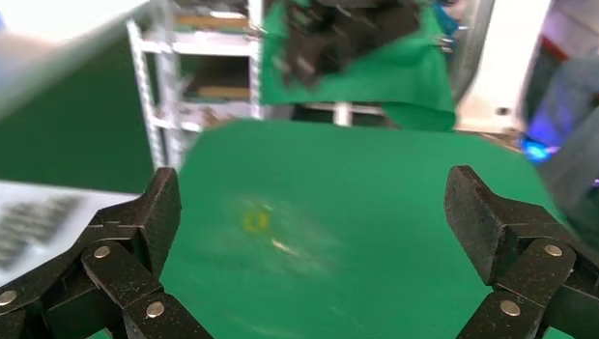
For pixel <253, 298> versus pixel <563, 92>, closer to the camera is pixel <253, 298>.
Depth-wise, of pixel <311, 145> and pixel <524, 70>, the nearer is pixel <311, 145>.
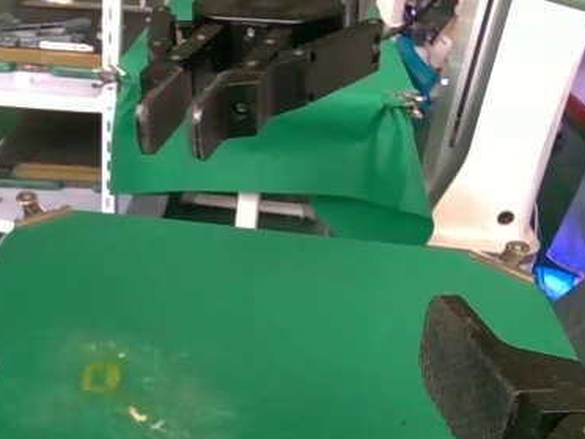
For pixel <401, 82> versus pixel <79, 244>, closer to the camera is pixel <79, 244>.
Depth-wise, of pixel <478, 175> and pixel <126, 126>, the nearer is pixel <126, 126>.
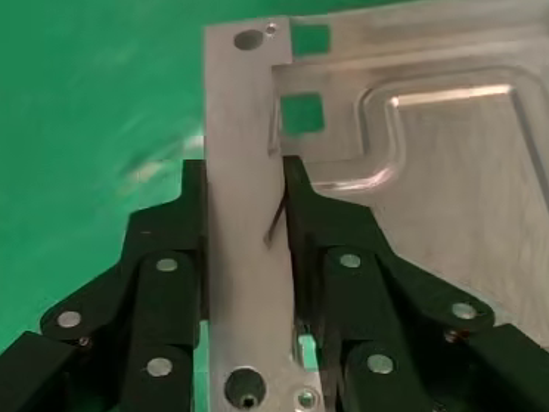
For pixel <53, 226> versus pixel <523, 39>, closer to the camera is pixel <523, 39>.
Depth-wise, of pixel <365, 42> and pixel <71, 79>, the nearer is pixel <365, 42>.
